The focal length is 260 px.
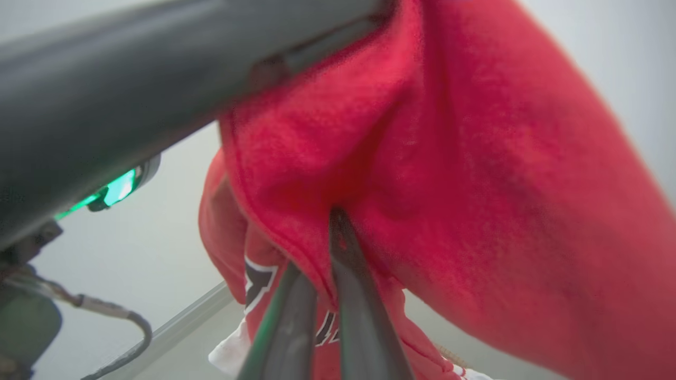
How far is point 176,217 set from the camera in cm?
55.4

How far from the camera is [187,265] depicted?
57.5 cm

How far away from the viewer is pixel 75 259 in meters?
0.453

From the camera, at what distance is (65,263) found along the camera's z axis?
446mm

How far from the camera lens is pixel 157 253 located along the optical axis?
543 mm
